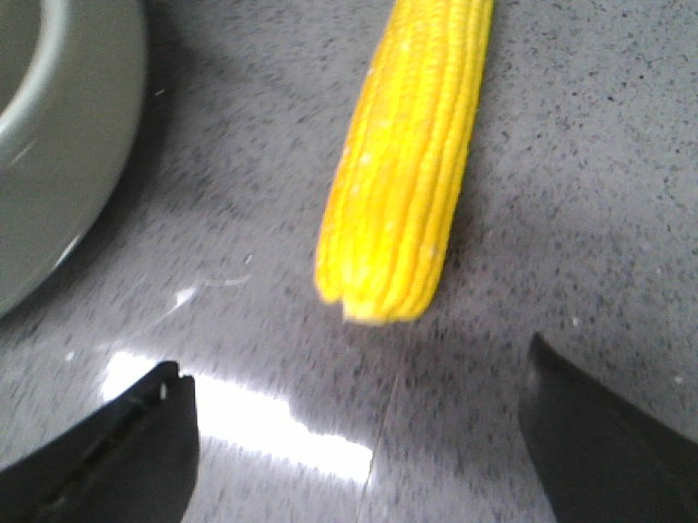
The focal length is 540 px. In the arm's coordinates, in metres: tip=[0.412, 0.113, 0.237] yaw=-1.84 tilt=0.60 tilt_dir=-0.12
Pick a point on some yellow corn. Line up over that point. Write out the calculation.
Yellow corn: pixel (394, 196)
Spot straight below the gripper: (387, 386)
Gap right in the picture: about 0.008 m
Gap up in the picture: about 0.070 m
Picture right, in the arm's axes = (cos(yaw), sin(yaw)) = (cos(-1.84), sin(-1.84)) = (-0.266, -0.964)
Picture up, in the arm's axes = (-sin(yaw), cos(yaw)) = (0.964, -0.266)
Move = gap right * picture right + gap up * picture up = 0.008 * (-0.266, -0.964) + 0.070 * (0.964, -0.266) = (0.065, -0.026) m
Goal = tip + move = (0.412, 0.113) + (0.065, -0.026) = (0.477, 0.087) m
Length of the move = sqrt(0.065^2 + (-0.026)^2) = 0.070 m
Lined up before the move (within 0.02 m)? 0.070 >= 0.02, so no
